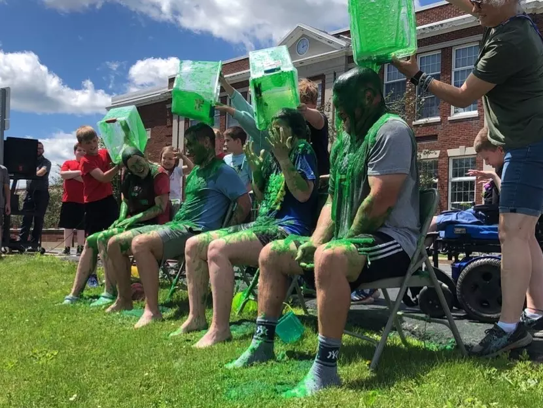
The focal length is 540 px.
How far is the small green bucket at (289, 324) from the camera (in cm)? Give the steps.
Edges: (281, 317), (298, 340)
True size ~ 18.7 cm
Apparent size = sqrt((298 - 281)**2 + (340 - 317)**2) = 29 px
Distance from the camera = focal length * true size / apparent size = 540 * 18.7 / 29 = 348.2 cm
